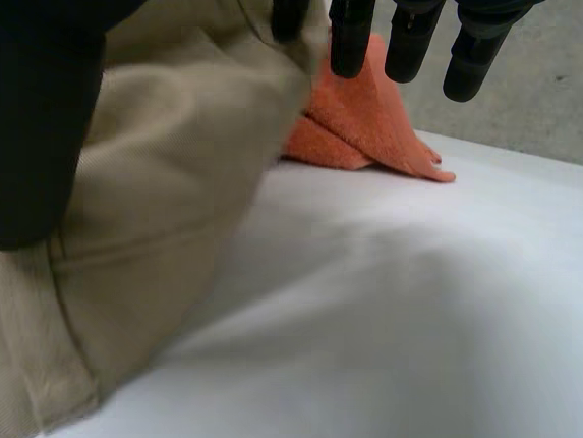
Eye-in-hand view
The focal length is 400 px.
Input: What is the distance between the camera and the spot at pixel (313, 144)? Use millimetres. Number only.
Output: 354
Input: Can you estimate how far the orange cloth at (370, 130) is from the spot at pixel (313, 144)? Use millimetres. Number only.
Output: 50
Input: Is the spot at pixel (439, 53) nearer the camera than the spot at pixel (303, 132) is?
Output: no
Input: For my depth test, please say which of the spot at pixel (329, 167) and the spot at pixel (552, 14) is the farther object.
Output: spot at pixel (552, 14)
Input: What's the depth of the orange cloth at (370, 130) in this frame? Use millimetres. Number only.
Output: 342
